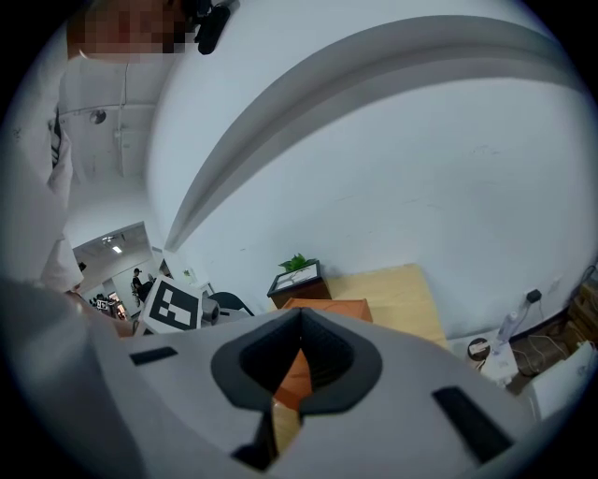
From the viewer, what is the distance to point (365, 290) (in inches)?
17.82

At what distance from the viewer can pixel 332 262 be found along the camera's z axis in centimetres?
62.0

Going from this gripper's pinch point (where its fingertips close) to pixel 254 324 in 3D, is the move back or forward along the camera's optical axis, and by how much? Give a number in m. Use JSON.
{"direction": "back", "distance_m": 0.031}

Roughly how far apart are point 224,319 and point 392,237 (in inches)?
21.52

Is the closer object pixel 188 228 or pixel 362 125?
pixel 362 125

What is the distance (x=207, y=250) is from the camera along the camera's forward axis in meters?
1.223

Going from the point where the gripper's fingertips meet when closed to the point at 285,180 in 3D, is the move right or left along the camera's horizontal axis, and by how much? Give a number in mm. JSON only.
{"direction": "left", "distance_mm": 58}

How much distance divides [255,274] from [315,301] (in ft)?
2.156

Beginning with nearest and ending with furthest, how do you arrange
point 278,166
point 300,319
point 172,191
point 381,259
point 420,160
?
point 300,319, point 420,160, point 381,259, point 278,166, point 172,191

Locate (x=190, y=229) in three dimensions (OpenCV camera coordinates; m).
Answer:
(-1.211, -0.102, 1.320)

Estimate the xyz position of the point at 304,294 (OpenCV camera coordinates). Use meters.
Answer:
(0.014, 0.193, 0.473)

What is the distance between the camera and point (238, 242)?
0.913 meters

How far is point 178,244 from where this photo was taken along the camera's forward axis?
177.5 cm

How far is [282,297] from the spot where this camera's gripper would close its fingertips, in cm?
40.9

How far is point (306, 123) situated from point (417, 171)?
1.430ft

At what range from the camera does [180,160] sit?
73.0cm

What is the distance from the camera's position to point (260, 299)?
3.404 ft

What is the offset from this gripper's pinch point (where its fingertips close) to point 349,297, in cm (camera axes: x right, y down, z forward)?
(18.0, 15.2, 34.7)

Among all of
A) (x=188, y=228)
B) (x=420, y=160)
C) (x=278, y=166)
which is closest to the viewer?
(x=420, y=160)

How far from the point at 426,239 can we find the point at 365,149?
382mm

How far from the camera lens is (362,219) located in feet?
1.629

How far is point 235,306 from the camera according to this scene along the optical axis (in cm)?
92.6

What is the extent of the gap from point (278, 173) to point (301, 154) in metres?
0.135

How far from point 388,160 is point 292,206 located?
41.5 cm

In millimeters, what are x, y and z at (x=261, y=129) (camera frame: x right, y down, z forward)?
(-180, -505, 543)

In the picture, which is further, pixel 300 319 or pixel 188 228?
pixel 188 228

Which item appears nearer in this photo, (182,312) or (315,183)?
(182,312)
